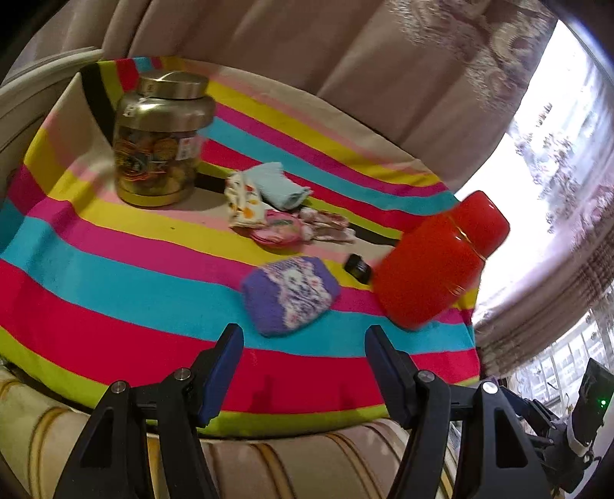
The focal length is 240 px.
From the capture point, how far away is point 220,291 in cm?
24.9

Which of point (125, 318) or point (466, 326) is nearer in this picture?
point (125, 318)

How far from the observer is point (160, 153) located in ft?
0.705

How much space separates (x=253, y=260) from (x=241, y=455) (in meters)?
0.226

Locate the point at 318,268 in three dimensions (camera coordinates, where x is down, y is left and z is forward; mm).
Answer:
(5, -20, 298)

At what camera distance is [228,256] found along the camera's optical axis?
28.4 cm

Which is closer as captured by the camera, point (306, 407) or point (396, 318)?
point (306, 407)

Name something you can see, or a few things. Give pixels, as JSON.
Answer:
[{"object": "gold-lidded glass jar", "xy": [161, 138]}]

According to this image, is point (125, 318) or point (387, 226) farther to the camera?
point (387, 226)

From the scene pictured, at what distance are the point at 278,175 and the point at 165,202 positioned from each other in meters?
0.217

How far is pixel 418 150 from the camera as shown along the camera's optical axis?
603mm

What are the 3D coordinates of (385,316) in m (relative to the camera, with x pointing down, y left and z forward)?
(0.080, -0.128, 0.347)

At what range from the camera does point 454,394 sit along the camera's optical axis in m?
0.064

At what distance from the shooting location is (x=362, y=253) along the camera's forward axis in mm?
426

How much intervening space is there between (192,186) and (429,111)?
2.104ft

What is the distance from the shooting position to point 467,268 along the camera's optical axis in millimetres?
260

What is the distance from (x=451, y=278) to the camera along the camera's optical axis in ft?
0.887

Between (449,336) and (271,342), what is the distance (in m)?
0.375
